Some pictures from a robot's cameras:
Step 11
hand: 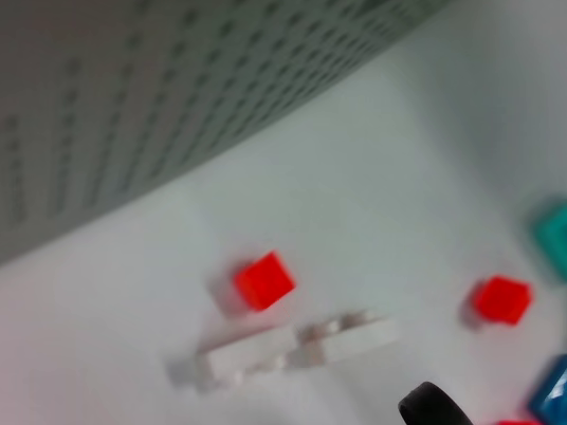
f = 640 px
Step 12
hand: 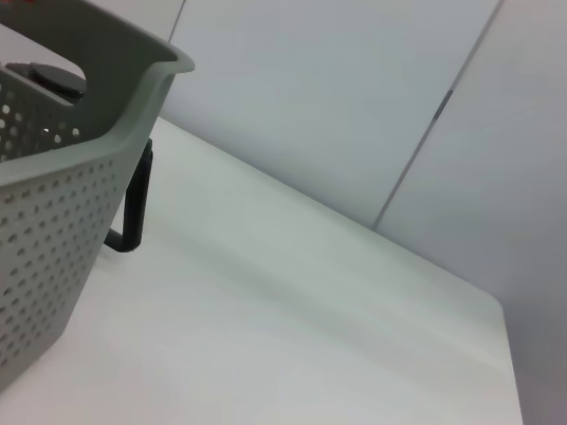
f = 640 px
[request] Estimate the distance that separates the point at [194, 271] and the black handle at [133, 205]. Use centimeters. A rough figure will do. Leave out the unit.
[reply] 11
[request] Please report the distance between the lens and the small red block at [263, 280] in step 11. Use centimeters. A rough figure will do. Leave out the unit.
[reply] 23
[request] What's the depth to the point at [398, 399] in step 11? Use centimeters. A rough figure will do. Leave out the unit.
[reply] 25
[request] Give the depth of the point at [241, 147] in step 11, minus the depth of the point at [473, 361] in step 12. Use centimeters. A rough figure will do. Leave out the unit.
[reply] -41
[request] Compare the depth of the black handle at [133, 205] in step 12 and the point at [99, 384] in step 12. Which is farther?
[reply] black handle at [133, 205] in step 12
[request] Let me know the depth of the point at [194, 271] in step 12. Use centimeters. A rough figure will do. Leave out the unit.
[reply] 56
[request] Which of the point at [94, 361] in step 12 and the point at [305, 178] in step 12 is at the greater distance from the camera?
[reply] point at [305, 178] in step 12
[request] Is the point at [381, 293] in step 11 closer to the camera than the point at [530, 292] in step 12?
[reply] yes
